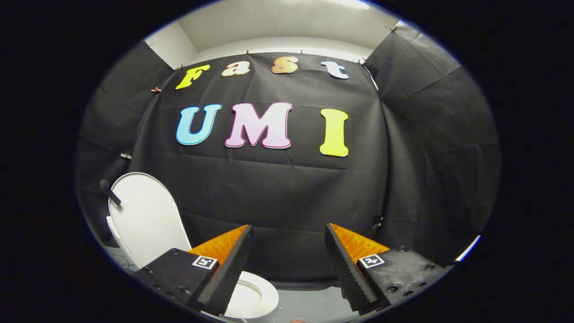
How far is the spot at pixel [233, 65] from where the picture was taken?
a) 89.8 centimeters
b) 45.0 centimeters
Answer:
a
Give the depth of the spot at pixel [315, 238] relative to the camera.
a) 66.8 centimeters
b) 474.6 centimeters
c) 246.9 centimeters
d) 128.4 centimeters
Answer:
a
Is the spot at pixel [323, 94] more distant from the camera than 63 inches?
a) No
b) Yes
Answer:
a
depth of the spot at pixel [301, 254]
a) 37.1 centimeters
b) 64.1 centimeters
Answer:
b
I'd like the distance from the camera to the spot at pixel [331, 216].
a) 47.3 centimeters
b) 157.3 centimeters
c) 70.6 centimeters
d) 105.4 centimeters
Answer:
c
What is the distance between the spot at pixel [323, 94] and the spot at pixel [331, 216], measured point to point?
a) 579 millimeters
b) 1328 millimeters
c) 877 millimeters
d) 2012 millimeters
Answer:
c
